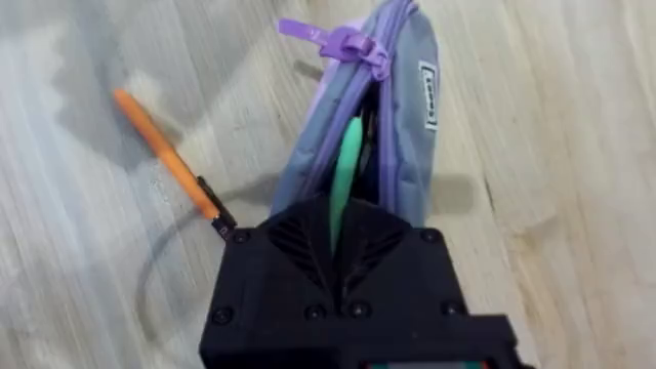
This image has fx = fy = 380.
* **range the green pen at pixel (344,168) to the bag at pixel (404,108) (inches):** 1.7
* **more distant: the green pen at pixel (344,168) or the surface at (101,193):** surface at (101,193)
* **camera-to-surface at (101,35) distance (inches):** 10.5
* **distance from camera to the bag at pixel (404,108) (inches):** 7.4
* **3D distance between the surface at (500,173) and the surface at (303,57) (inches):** 6.7
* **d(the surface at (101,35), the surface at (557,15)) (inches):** 13.1
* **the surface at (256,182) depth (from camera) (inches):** 10.8
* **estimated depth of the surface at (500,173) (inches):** 11.1
